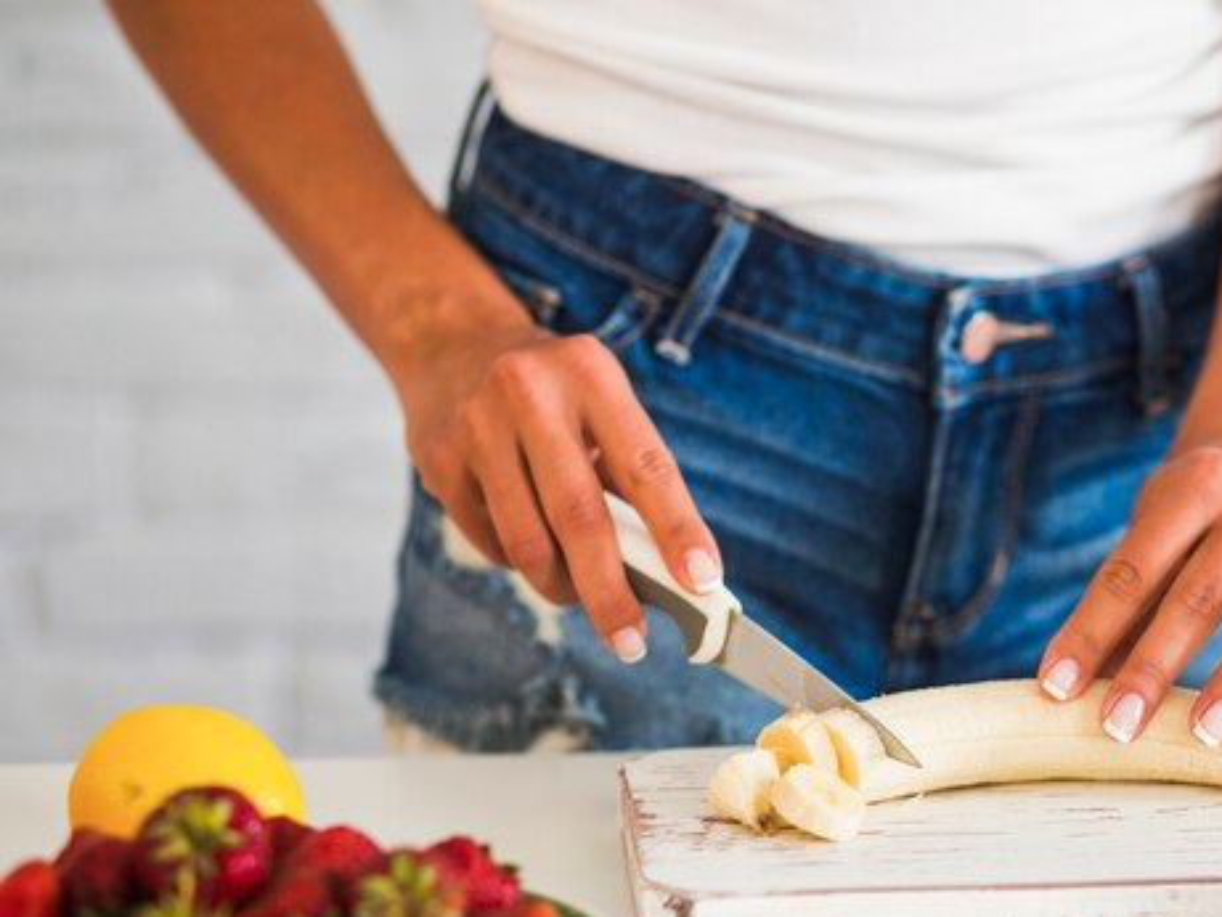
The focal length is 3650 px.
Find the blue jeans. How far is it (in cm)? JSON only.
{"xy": [815, 449], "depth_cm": 125.9}
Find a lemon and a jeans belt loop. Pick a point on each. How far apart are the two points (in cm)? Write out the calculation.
Lemon: pixel (176, 764), depth ~ 100.8 cm
Jeans belt loop: pixel (706, 284), depth ~ 124.4 cm
Gap in the image plane ~ 20.4 cm
Depth gap = 124.4 - 100.8 = 23.6 cm
Distance = sqrt(gap in the image plane**2 + depth gap**2) = sqrt(20.4**2 + 23.6**2) = 31.2 cm
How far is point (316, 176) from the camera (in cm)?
126.6
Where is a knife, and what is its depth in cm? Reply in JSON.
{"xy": [732, 634], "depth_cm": 108.1}
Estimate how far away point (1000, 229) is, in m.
1.250
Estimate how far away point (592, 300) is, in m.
1.261
